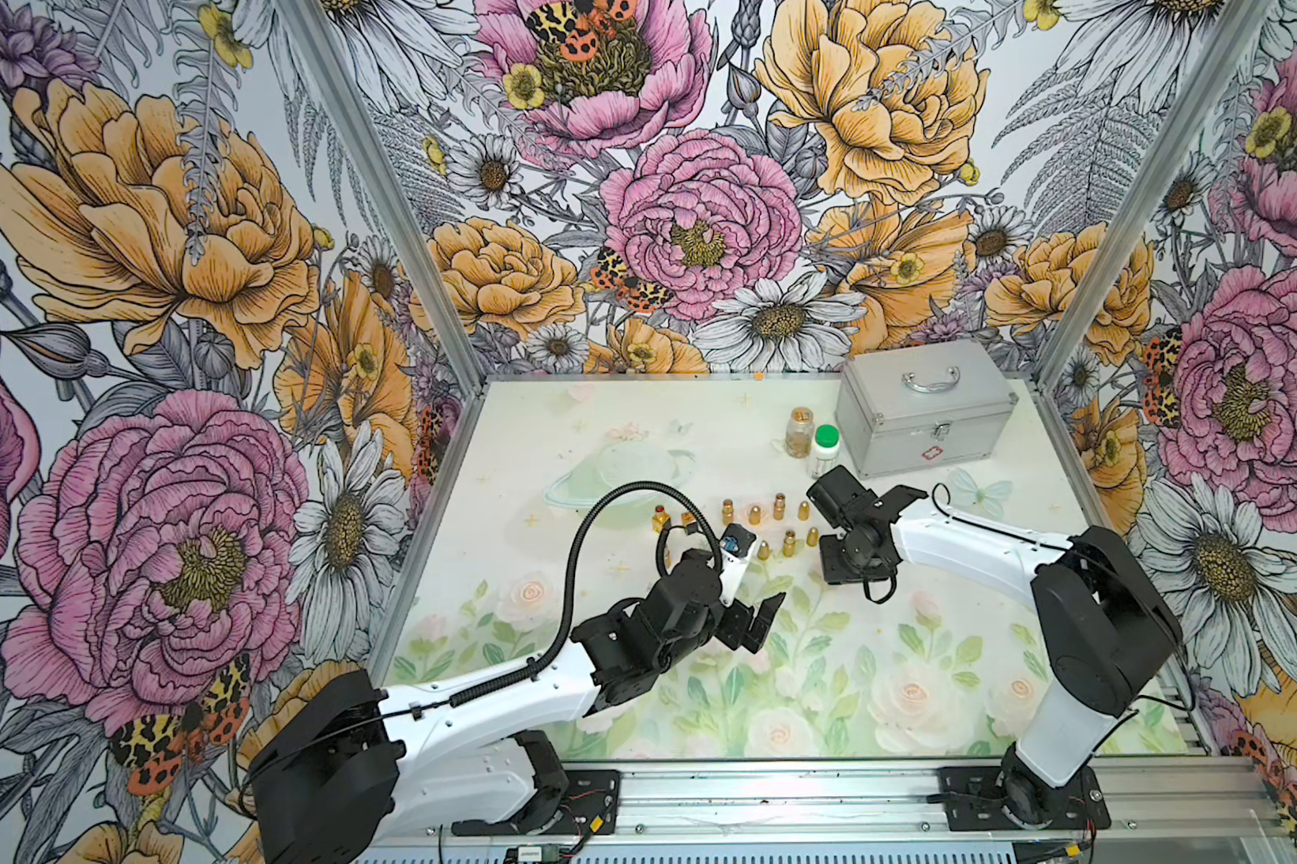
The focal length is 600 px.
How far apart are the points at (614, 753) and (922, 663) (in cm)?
44.8
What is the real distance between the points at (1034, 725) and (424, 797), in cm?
58.4
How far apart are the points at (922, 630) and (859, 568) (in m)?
0.20
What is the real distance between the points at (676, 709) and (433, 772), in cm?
36.1
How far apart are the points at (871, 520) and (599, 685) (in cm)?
33.1
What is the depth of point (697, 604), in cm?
59.8
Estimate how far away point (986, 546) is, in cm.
56.0
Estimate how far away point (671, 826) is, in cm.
74.3
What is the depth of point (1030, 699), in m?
0.84
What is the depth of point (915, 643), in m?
0.89
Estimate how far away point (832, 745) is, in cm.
80.1
